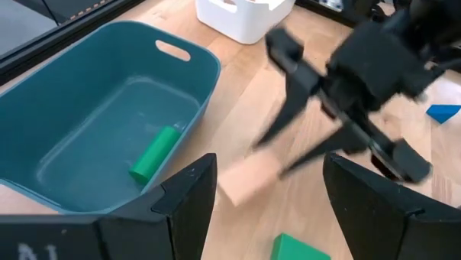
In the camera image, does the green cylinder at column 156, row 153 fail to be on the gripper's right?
yes
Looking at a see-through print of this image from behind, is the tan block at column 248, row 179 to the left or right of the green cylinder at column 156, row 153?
left
